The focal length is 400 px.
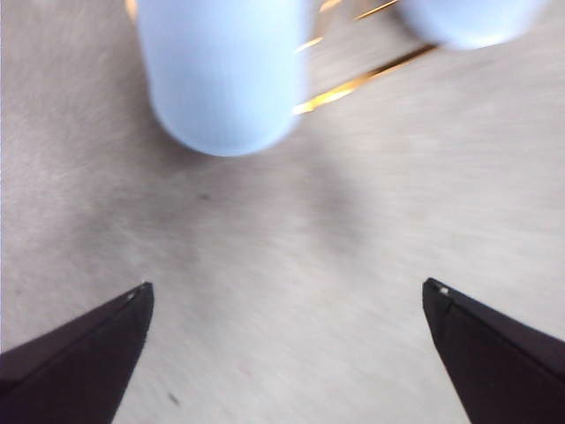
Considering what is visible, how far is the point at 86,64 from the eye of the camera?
0.267m

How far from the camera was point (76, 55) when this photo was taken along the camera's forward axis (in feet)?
0.877

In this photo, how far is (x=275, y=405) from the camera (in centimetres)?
24.5

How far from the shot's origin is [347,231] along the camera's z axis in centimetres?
26.7

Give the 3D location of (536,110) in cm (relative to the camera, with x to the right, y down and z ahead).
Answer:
(18.2, -7.5, 29.7)

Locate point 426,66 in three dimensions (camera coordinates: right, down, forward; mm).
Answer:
(100, -106, 294)

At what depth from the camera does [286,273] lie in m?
0.258

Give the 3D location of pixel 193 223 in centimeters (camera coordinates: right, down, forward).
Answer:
(-6.1, 0.7, 25.8)

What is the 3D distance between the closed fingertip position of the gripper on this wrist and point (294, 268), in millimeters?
127

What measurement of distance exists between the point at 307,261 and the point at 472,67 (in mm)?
189

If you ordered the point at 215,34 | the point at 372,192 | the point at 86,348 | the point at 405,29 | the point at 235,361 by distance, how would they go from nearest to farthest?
1. the point at 86,348
2. the point at 215,34
3. the point at 235,361
4. the point at 372,192
5. the point at 405,29

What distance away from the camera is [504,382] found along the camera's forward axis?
93 millimetres

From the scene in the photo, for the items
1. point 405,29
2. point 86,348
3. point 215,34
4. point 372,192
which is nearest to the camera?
point 86,348

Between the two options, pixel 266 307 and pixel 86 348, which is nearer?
pixel 86 348

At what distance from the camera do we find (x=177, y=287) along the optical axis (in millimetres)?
251

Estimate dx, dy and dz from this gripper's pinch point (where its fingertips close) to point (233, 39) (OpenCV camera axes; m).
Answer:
(-0.023, -0.100, 0.037)

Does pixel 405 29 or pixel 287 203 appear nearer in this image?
pixel 287 203

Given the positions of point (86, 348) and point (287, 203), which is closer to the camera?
point (86, 348)

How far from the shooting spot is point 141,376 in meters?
0.239

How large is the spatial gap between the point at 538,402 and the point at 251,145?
0.172 m

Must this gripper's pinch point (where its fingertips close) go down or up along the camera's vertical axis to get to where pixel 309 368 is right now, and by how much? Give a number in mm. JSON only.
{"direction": "down", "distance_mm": 71}

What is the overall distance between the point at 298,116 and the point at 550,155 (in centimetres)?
18.5

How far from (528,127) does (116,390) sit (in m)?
0.309

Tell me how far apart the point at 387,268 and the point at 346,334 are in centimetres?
5.1

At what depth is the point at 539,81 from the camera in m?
0.302

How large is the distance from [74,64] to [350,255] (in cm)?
22.2

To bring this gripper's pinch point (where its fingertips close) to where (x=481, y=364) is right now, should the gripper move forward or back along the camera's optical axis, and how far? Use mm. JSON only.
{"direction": "back", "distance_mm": 32}
